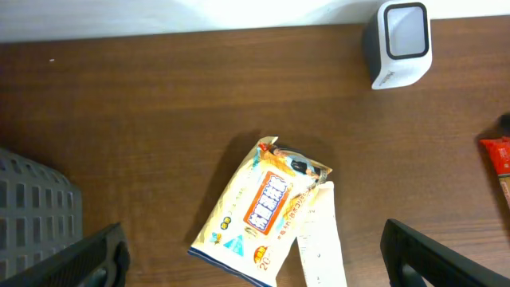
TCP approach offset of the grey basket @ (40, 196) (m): 0.17
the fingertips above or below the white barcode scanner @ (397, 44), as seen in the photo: below
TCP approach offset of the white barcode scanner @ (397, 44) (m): 0.36
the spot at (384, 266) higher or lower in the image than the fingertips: lower
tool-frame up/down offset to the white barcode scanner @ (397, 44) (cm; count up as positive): 4
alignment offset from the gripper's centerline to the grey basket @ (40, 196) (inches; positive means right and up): -10, -5
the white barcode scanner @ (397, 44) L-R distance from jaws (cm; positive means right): 22
